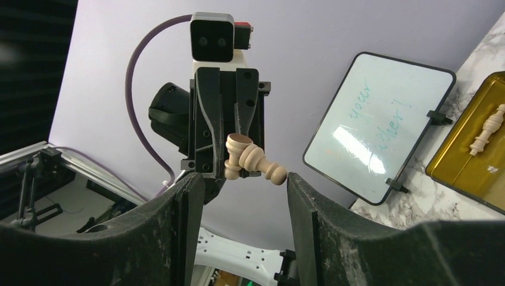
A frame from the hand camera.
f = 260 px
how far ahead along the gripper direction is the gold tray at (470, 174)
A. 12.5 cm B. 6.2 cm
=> A
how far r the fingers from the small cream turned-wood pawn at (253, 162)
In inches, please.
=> 0.4 in
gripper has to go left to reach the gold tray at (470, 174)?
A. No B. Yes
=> A
